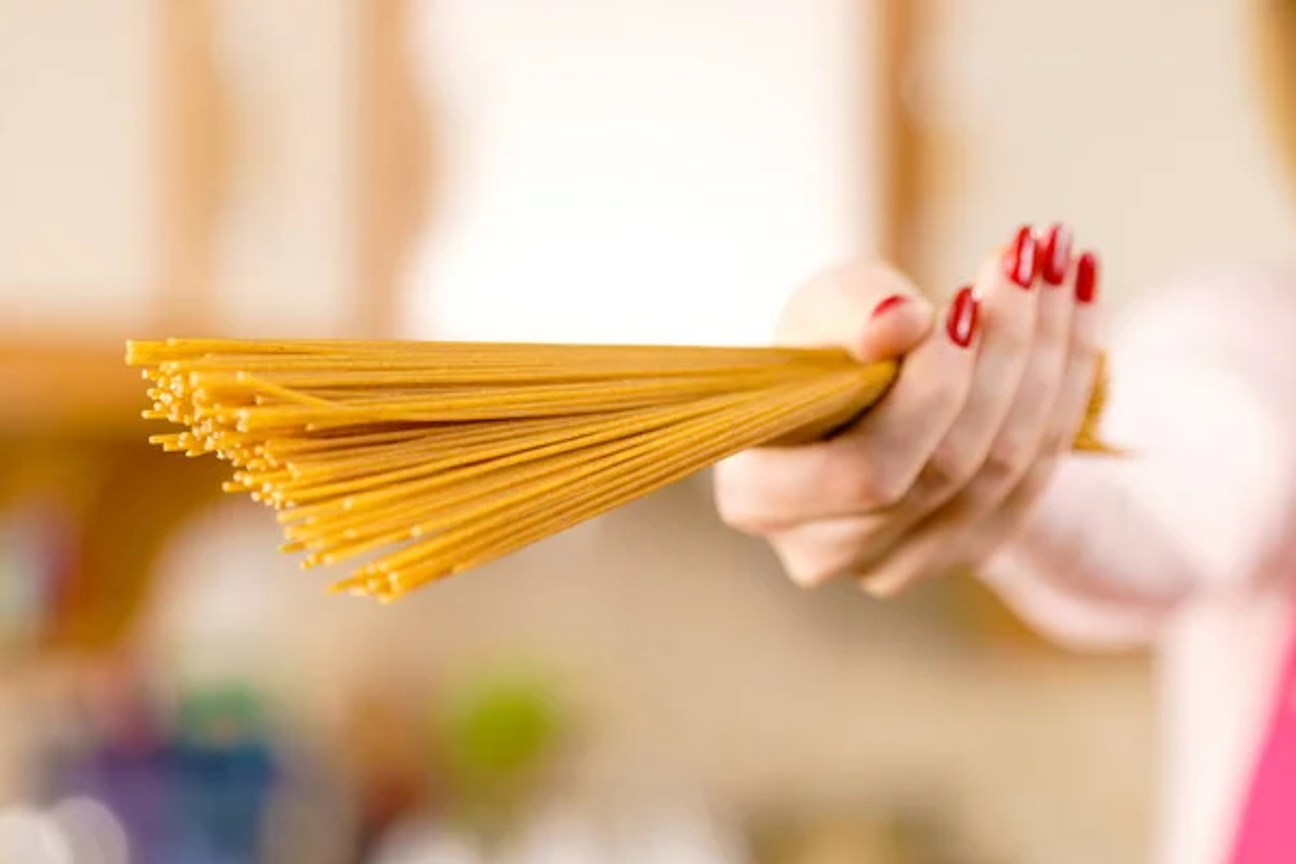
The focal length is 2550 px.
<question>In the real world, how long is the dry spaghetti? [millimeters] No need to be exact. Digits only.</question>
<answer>235</answer>
